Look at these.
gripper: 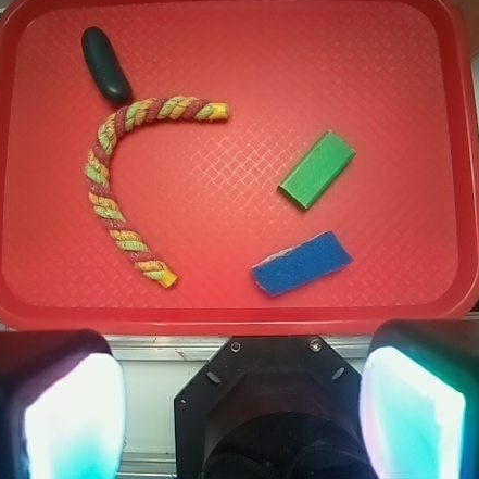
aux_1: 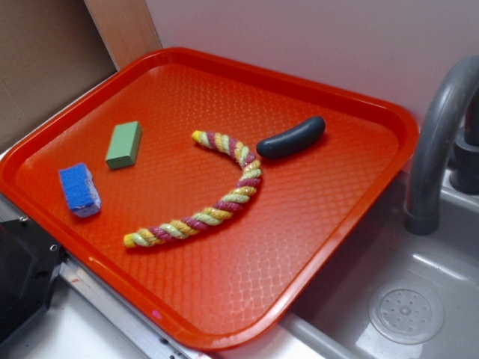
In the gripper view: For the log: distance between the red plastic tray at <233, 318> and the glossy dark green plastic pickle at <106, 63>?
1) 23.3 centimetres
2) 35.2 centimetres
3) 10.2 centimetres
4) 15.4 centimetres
1
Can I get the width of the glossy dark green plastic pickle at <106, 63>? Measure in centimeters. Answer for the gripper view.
2.5 centimetres
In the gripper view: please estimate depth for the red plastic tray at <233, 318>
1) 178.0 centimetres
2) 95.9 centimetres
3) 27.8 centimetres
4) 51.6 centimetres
3
